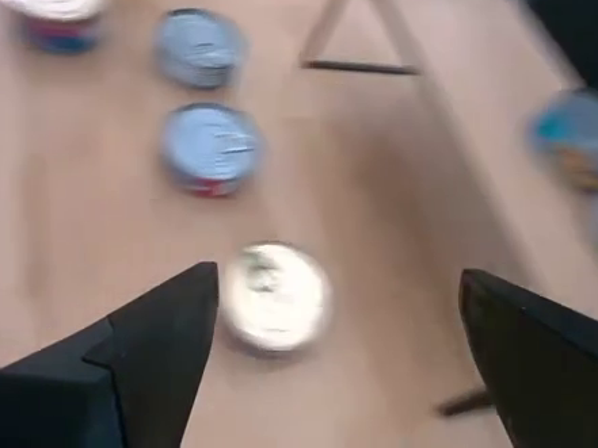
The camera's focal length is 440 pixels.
For my lab report, what is the width of the blue-sided tin @ <212, 141>, in mm? Roughly is fine.

87 mm.

Which has the larger depth value, the gold-lidded tin @ <275, 301> or the blue-sided tin @ <212, 141>?

The blue-sided tin.

